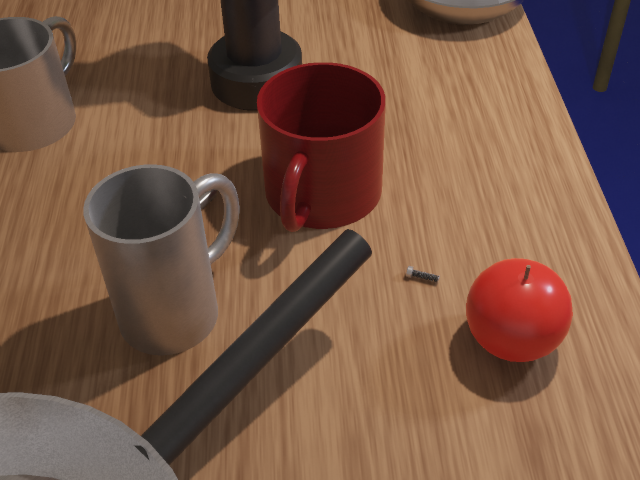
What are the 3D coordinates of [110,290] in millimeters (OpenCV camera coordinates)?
(-125, 30, 504)

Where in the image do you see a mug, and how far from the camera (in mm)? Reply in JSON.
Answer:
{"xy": [322, 163], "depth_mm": 562}

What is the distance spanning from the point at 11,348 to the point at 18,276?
6.2 centimetres

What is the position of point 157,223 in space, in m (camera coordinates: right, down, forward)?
(-0.103, -0.010, 0.535)

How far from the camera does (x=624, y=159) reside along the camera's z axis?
155.4 centimetres

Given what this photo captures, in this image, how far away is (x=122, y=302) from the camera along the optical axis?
1.647 ft

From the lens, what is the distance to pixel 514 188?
0.631 m

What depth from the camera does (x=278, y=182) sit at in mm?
591

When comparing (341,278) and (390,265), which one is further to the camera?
(390,265)

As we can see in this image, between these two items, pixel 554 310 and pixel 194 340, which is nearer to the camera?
pixel 554 310

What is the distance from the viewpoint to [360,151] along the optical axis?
0.565m

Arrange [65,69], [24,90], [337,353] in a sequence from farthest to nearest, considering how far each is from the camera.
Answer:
[65,69] > [24,90] > [337,353]

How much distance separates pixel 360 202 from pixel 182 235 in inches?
6.61

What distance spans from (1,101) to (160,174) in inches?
8.16

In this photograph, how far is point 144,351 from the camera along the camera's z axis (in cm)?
53.3

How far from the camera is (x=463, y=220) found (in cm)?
60.9

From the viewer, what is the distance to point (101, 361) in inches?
20.88

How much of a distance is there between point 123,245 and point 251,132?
0.246 metres
